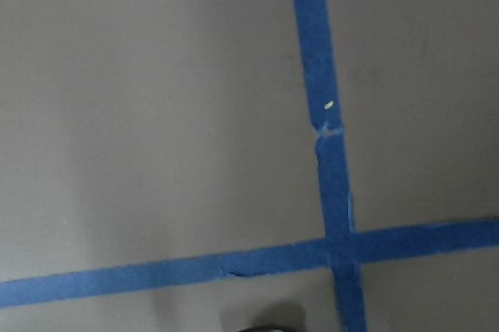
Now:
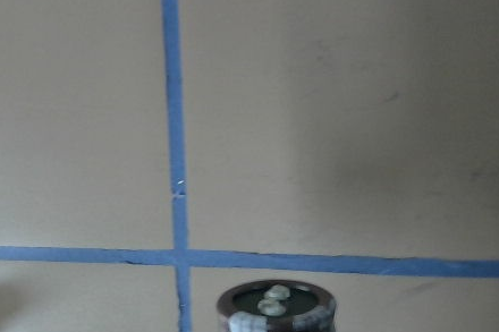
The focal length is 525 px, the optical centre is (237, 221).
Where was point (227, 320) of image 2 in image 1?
moved
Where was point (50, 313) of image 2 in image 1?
out of view
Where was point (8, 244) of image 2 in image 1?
out of view
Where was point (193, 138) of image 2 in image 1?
[350, 14]
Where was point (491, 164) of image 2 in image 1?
out of view
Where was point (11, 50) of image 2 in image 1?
out of view
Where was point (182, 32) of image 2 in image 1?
out of view
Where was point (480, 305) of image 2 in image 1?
out of view
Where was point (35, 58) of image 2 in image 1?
out of view
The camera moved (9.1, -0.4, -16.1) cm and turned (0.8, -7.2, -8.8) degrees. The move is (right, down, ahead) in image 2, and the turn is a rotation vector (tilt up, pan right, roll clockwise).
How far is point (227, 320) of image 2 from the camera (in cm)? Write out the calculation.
Same point in image 1: it moved, so can't triangulate
Depth ≈ 13.1 cm
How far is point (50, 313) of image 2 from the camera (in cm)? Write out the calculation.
Same point in image 1: out of view, so can't triangulate
Depth ≈ 36.4 cm
